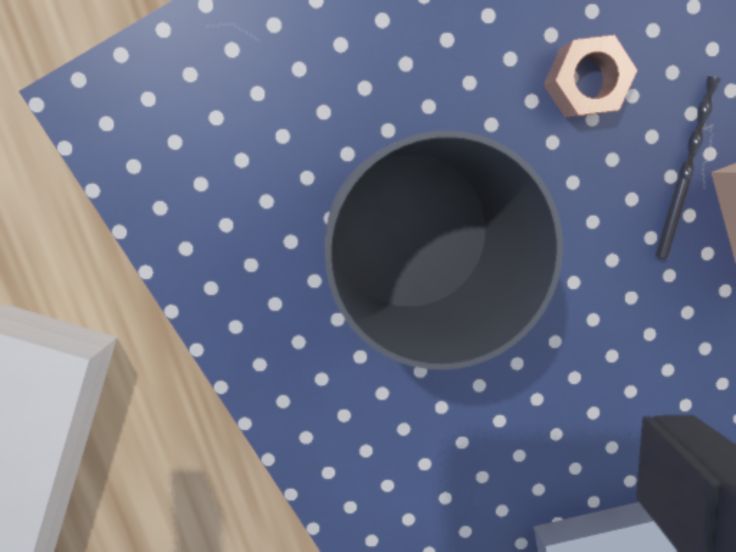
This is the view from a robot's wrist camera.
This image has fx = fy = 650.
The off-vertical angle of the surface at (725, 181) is 0°.
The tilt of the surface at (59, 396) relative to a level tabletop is 0°.
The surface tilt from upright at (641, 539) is 90°.
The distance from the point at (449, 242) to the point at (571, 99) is 5.0 cm.
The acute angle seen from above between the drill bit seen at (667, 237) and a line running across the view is 77°.
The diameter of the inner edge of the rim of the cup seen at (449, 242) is 4.7 cm.
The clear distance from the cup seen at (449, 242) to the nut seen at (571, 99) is 3.2 cm.
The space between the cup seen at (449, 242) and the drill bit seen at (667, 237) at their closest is 5.1 cm.
